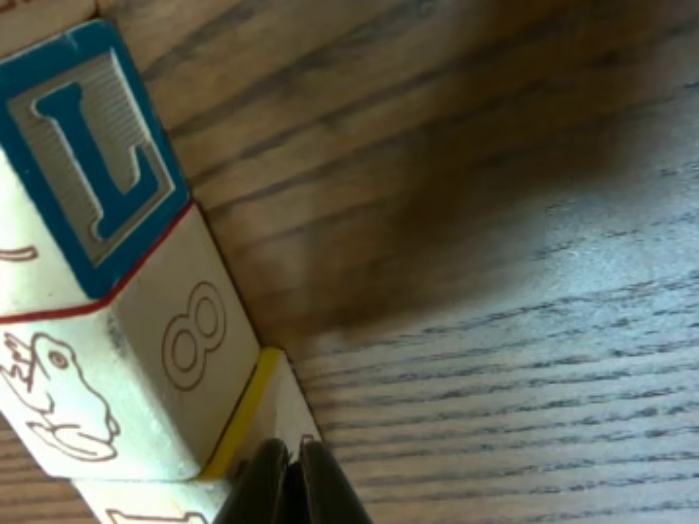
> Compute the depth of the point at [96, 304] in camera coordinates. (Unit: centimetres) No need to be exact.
approximately 8 centimetres
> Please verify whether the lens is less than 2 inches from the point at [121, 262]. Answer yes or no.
no
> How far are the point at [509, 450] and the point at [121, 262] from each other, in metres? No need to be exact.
approximately 0.07 metres
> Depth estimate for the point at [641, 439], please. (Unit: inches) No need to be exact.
approximately 4 inches
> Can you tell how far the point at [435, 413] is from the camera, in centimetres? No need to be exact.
approximately 11 centimetres
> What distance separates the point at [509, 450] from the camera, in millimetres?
approximately 114 millimetres
